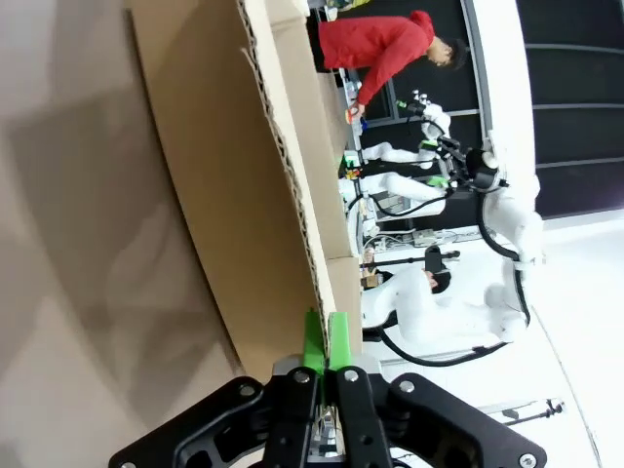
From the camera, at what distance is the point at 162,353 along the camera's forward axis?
0.219m

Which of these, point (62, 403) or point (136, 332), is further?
point (136, 332)

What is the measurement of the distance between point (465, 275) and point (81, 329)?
4.818 meters

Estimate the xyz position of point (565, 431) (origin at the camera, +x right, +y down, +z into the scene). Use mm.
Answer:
(2143, 1625, 2116)

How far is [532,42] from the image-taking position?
11.105ft

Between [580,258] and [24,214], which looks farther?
[580,258]

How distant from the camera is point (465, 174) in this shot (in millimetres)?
722

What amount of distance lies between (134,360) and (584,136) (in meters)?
5.639

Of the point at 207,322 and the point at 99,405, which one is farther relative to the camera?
the point at 207,322

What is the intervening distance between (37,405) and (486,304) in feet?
3.844

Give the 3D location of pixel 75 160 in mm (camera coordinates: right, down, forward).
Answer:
(-131, -44, 162)

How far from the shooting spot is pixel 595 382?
232.1 centimetres

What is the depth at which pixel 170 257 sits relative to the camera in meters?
0.245

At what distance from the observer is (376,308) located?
990mm

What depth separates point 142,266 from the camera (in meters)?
0.214

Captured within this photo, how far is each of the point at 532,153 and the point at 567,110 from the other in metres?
0.847

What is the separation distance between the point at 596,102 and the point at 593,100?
6.2 centimetres

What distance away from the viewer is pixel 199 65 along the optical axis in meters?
0.182

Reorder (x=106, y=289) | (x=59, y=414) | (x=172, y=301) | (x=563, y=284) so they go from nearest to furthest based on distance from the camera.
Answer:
(x=59, y=414) → (x=106, y=289) → (x=172, y=301) → (x=563, y=284)

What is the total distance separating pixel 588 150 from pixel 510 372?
3.513 metres

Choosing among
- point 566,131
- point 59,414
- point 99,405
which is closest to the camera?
point 59,414

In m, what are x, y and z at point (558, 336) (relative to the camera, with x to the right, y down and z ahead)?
(2.550, 1.008, 2.943)

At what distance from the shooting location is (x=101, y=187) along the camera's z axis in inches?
7.18
